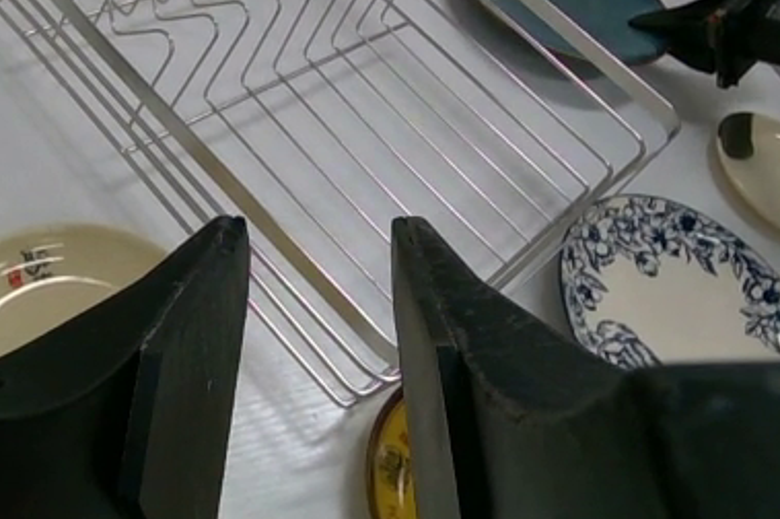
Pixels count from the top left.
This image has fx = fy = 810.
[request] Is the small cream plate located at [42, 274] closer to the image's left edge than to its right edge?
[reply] Yes.
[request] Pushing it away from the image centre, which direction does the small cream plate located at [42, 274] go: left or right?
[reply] Left.
